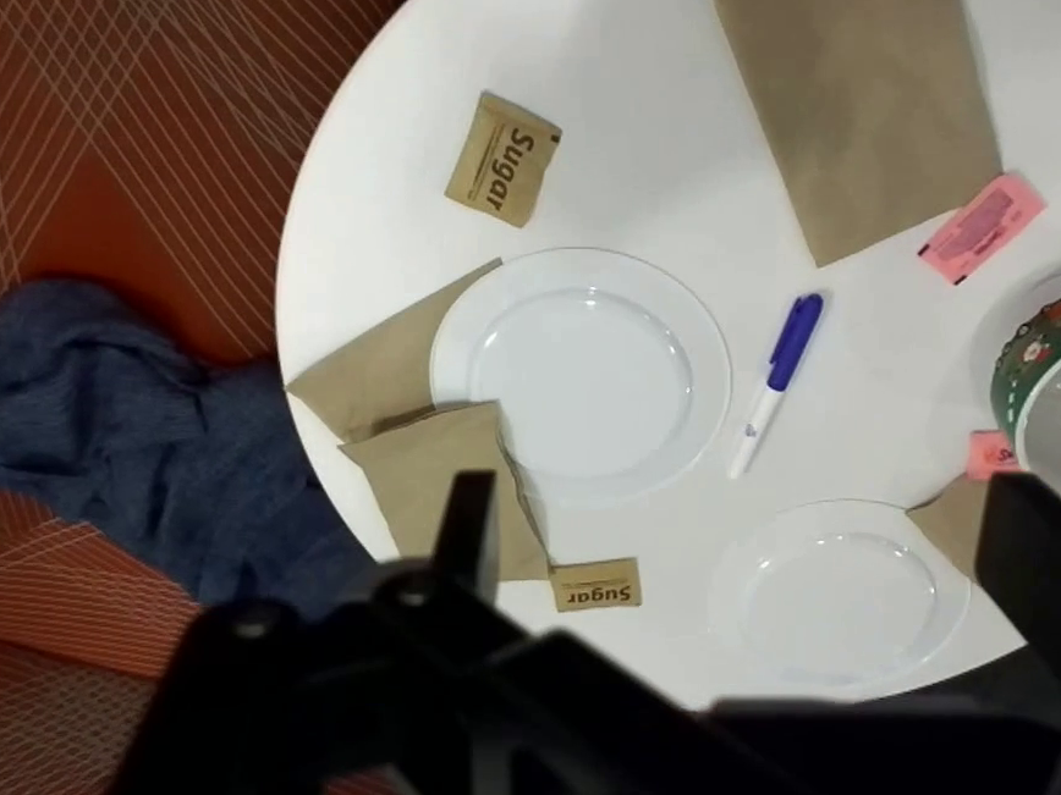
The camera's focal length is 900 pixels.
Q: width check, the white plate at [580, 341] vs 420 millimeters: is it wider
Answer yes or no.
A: No.
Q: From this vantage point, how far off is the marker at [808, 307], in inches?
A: Around 20.5 inches.
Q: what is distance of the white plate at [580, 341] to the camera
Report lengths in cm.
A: About 55.2 centimeters.
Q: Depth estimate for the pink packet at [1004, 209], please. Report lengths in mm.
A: 489 millimeters.
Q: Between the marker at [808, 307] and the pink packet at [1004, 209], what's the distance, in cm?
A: Just about 11.4 centimeters.
